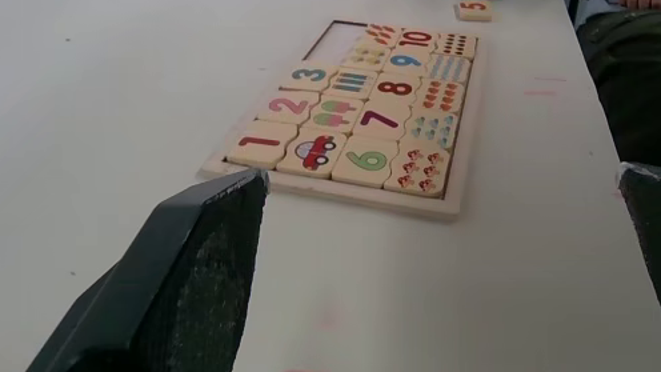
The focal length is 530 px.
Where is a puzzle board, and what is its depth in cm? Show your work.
Position in the image: (367, 122)
Endpoints: (264, 92), (474, 129)
Apparent span = √((474 - 264)² + (129 - 92)²) = 213 px
Real span ≈ 12.9 cm
Distance = focal length · real span / apparent span = 530 · 12.9 / 213 = 32.1 cm
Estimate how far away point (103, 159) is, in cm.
26.8
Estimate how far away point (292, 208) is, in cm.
24.7
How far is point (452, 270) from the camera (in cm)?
22.0
